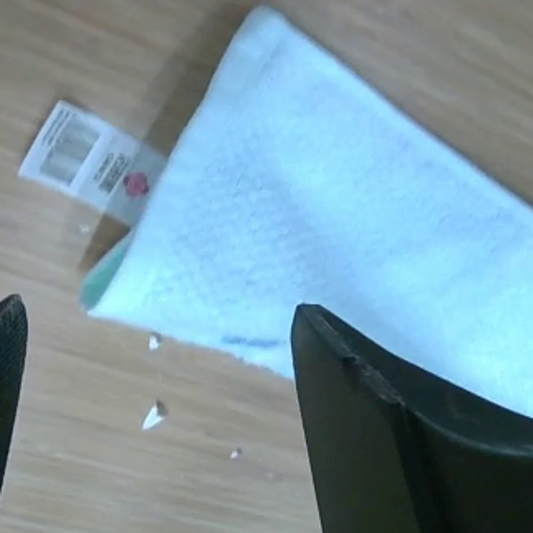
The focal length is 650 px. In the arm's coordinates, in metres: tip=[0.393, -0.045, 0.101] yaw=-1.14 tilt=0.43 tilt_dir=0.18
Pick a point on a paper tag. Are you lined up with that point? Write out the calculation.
Paper tag: at (81, 157)
Going straight down, the gripper lands at: (138, 172)
Gap right in the picture ≈ -0.019 m
Gap up in the picture ≈ 0.007 m
Picture right, in the arm's axes = (cos(yaw), sin(yaw)) = (cos(-1.14), sin(-1.14)) = (0.418, -0.909)
Picture up, in the arm's axes = (-sin(yaw), cos(yaw)) = (0.909, 0.418)
Move = gap right × picture right + gap up × picture up = -0.019 × (0.418, -0.909) + 0.007 × (0.909, 0.418) = (-0.002, 0.020) m
Target = tip + move = (0.393, -0.045) + (-0.002, 0.020) = (0.391, -0.025) m
Length of the move = √((-0.002)² + 0.020²) = 0.02010 m
Lined up (within 0.02 m)? 0.02010 ≥ 0.02, so no
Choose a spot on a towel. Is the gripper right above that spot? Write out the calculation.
Towel: at (300, 191)
Going straight down, the gripper lands at: (138, 172)
Gap right in the picture ≈ 0.060 m
Gap up in the picture ≈ -0.010 m
Picture right, in the arm's axes = (cos(yaw), sin(yaw)) = (cos(-1.14), sin(-1.14)) = (0.418, -0.909)
Picture up, in the arm's axes = (-sin(yaw), cos(yaw)) = (0.909, 0.418)
Move = gap right × picture right + gap up × picture up = 0.060 × (0.418, -0.909) + (-0.010) × (0.909, 0.418) = (0.016, -0.059) m
Target = tip + move = (0.393, -0.045) + (0.016, -0.059) = (0.409, -0.104) m
Length of the move = √(0.016² + (-0.059)²) = 0.061 m
Lined up (within 0.02 m)? 0.061 ≥ 0.02, so no
